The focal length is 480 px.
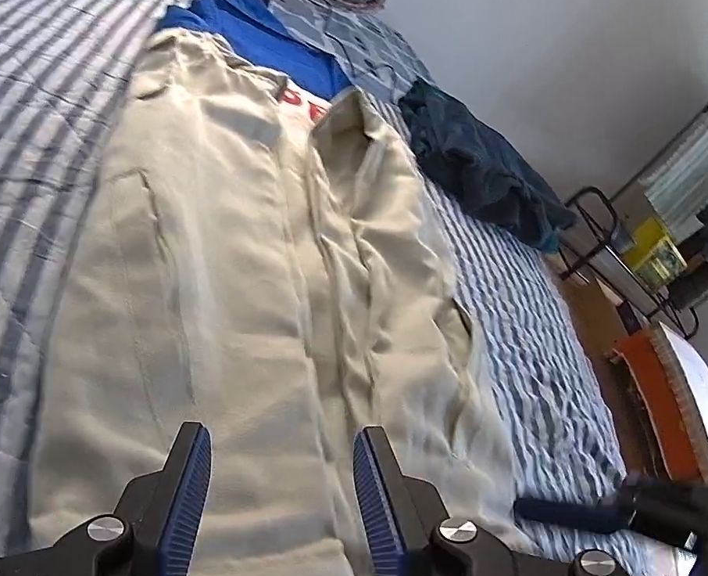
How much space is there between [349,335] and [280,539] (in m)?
0.15

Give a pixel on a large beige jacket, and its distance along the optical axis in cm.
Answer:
(269, 322), 24.9 cm

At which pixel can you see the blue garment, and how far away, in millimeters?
(269, 32), 592 millimeters

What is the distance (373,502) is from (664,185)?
2.31 meters

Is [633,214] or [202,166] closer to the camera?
[202,166]

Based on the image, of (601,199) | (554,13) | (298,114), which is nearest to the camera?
(298,114)

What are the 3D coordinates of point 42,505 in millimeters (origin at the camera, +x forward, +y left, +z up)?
(132, 109, -78)

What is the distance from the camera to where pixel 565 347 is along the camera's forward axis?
21.89 inches

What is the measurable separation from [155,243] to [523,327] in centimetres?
40.5

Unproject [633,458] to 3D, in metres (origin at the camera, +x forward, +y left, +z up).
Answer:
(1.424, -1.017, -0.569)

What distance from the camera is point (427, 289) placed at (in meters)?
0.36

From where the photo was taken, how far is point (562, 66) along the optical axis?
1787 mm

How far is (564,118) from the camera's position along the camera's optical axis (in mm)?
1991

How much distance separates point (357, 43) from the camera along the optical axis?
987 millimetres

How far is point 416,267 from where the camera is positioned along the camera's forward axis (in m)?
0.37

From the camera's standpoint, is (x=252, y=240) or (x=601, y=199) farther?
(x=601, y=199)

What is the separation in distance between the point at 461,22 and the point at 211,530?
6.242 feet

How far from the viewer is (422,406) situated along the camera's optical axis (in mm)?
307

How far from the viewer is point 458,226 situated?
22.12 inches
